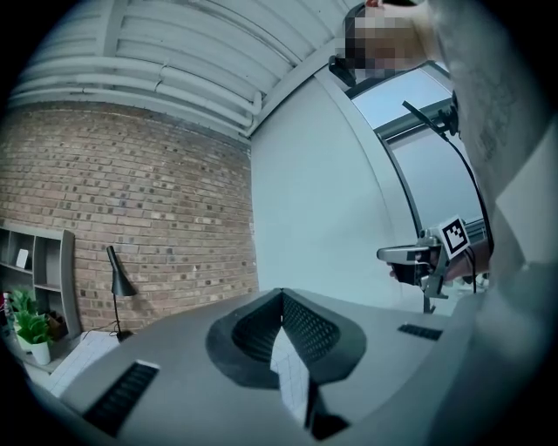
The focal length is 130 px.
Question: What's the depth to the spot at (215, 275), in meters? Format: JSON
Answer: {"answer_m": 0.900}

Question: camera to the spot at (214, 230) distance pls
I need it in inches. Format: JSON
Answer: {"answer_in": 38.8}

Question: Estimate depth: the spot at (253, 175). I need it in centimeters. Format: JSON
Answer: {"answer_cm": 137.0}

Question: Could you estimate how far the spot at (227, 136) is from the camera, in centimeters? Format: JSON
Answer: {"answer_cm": 130.2}

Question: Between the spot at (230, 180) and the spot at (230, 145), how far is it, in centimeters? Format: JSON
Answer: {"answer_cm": 46.7}

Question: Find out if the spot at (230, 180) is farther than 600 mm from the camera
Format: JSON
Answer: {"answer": true}

